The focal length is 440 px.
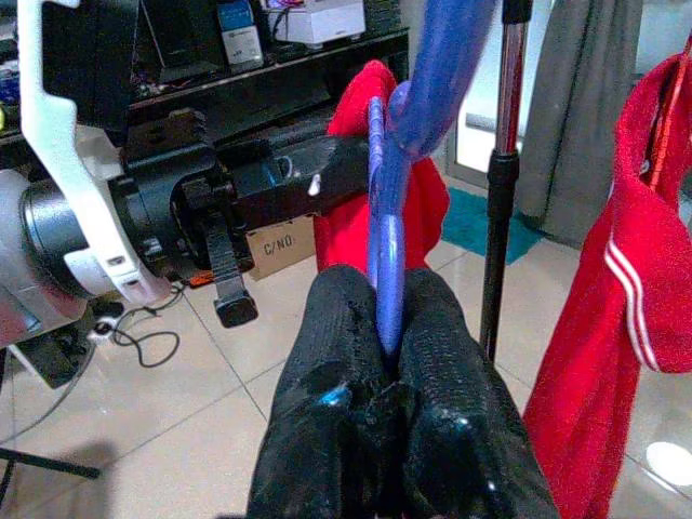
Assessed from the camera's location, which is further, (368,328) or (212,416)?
(212,416)

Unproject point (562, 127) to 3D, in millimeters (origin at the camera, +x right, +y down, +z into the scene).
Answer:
(567, -332, 1140)

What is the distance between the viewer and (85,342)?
1.236 metres

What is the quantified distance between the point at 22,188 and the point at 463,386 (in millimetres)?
156

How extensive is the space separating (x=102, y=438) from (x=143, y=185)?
106.5 centimetres

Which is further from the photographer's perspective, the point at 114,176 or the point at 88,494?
the point at 88,494

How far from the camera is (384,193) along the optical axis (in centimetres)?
6.8

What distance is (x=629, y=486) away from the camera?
0.838 metres

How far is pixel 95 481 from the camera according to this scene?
0.916 meters

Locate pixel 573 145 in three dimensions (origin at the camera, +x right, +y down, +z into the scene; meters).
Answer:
(0.584, -0.278, 1.117)

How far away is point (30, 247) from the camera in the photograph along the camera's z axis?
0.141 m

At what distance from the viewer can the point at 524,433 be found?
6.2 centimetres

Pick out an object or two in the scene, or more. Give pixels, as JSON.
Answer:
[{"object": "blue hanger", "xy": [384, 217]}]

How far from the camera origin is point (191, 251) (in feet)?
0.496

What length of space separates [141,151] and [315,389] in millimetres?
116

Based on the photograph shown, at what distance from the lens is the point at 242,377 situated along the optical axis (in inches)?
41.16

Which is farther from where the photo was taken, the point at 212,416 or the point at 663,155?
the point at 212,416

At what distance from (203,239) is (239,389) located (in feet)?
3.113
